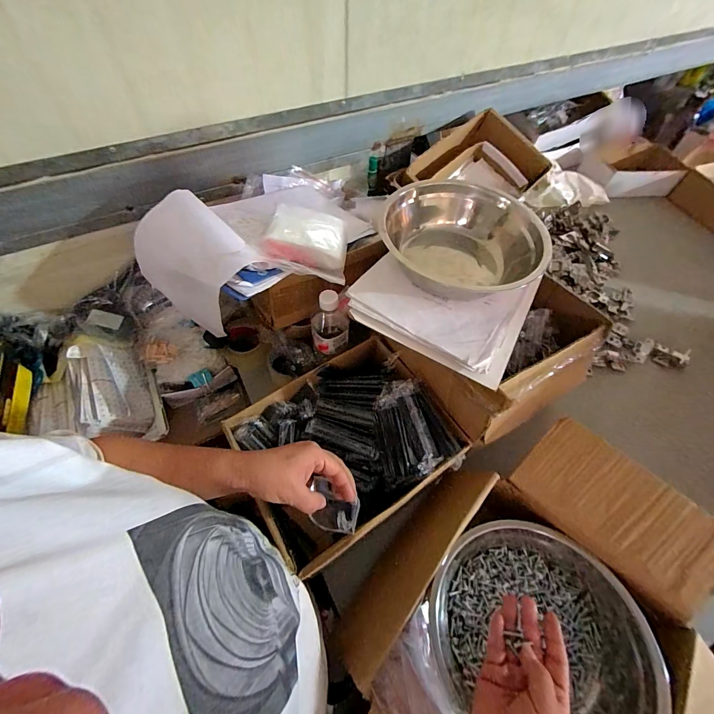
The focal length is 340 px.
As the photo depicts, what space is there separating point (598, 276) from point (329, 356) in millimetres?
745

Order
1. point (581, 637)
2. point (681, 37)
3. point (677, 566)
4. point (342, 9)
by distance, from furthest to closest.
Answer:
point (681, 37)
point (342, 9)
point (581, 637)
point (677, 566)

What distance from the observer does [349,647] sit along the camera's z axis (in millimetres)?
449

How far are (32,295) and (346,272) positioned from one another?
64.8cm

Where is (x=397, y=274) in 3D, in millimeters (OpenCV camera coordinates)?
(64, -132, 531)

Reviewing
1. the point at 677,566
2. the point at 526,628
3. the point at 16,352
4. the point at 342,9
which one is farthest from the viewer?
the point at 16,352

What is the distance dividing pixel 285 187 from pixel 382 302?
1.291 feet

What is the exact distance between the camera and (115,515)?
10.22 inches

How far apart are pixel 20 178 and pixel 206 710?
0.718m

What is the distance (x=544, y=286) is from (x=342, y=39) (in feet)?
1.802

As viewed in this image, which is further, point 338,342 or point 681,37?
point 681,37

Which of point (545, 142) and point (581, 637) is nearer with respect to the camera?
point (581, 637)

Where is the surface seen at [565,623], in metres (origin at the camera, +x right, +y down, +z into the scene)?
(0.281, 0.357, 0.489)

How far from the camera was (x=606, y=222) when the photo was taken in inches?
38.52

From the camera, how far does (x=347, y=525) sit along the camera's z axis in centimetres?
41.0

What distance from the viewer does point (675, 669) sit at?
41.4cm

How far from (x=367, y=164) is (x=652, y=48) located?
887 mm

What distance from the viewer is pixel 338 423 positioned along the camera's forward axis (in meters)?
0.581

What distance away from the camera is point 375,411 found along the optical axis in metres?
0.568

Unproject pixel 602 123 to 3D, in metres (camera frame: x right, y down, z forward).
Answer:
(0.850, -0.813, 1.155)

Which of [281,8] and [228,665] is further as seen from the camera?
[281,8]

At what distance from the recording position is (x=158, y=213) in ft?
1.675

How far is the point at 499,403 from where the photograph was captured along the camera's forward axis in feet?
1.493
